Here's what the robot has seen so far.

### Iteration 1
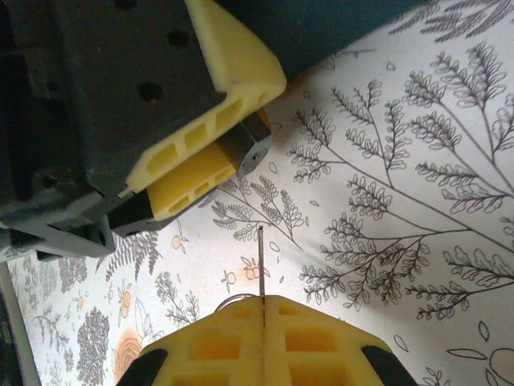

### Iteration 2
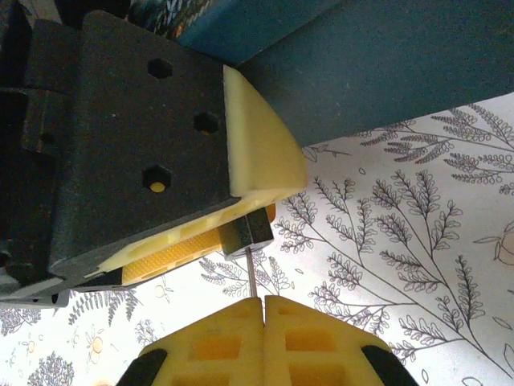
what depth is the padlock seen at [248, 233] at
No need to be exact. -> 9 centimeters
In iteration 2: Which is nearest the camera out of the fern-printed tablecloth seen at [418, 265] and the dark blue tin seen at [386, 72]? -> the dark blue tin
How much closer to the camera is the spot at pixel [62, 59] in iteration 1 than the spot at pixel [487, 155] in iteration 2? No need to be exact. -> 6 centimeters
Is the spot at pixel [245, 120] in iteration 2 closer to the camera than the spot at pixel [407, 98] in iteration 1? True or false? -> true
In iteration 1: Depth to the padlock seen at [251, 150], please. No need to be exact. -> 11 centimeters
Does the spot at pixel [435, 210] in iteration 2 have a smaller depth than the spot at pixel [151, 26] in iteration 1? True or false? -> false
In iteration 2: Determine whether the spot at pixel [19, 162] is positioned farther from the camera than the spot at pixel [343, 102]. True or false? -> false
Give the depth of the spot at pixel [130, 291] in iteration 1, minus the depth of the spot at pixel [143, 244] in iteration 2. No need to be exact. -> 15 centimeters
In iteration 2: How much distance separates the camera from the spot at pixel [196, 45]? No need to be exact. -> 8 centimeters
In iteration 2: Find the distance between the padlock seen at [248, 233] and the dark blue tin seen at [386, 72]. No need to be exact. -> 6 centimeters
